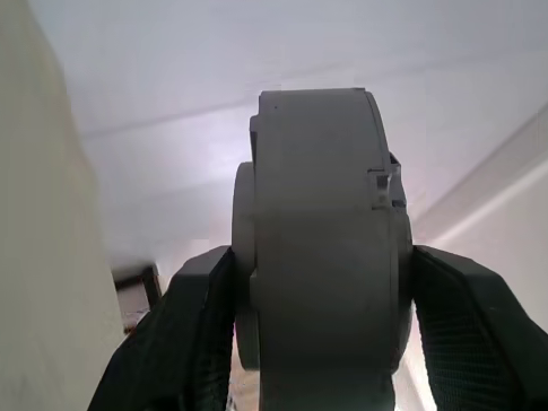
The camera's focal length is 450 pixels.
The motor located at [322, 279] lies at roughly 9 cm from the camera.
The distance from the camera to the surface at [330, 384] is 9 cm.
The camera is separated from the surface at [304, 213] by 9 cm.
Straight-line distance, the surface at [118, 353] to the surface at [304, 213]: 4 cm.
